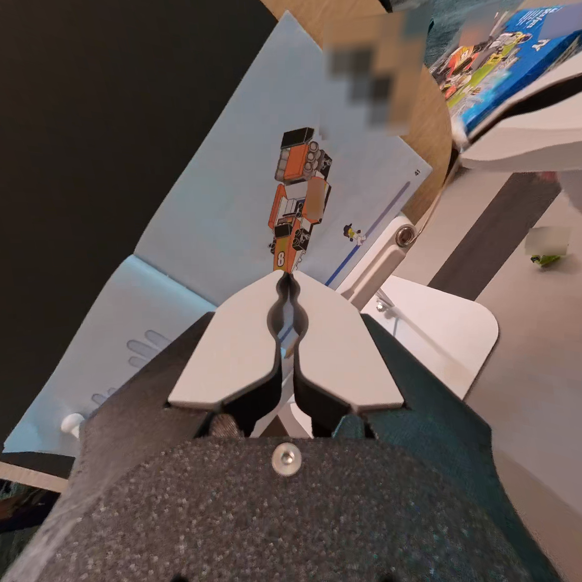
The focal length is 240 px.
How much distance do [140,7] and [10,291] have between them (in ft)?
0.463

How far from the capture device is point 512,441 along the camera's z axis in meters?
0.197

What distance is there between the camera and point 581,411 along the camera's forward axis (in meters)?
0.181

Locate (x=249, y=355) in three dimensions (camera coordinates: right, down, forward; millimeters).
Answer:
(-13, 20, 77)

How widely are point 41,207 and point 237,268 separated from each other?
92mm

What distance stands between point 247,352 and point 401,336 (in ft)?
0.811

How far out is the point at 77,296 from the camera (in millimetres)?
125

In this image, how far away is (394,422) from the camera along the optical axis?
0.196 ft

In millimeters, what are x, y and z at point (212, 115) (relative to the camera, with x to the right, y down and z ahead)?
(-37, -83, 116)

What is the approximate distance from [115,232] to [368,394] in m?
0.134

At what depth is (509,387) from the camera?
21.0 cm

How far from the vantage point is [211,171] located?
0.121 m

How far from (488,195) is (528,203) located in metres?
0.038

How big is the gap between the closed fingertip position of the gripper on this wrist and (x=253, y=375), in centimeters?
8.1

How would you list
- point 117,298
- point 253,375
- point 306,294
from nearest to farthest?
point 253,375 → point 306,294 → point 117,298

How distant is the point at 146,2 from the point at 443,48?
207.4 cm

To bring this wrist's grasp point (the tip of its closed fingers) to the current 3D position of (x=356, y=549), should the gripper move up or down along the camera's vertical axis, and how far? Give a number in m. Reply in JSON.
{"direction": "down", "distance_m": 0.050}

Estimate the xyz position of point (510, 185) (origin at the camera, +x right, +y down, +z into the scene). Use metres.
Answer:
(0.241, -0.116, 0.268)

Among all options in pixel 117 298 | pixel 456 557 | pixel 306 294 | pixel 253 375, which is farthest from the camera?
pixel 117 298

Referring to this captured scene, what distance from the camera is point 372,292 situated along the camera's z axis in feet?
0.460

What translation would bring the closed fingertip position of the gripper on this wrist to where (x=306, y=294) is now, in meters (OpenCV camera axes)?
(0.008, 0.011, -0.038)

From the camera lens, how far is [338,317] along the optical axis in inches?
3.68

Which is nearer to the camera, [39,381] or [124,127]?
[124,127]

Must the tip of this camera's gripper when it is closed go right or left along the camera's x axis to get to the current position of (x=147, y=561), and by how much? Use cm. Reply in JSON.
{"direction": "left", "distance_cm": 2.0}

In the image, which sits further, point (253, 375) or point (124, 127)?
point (124, 127)

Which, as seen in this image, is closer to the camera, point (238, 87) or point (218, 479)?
point (218, 479)

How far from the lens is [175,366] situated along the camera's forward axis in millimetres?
72
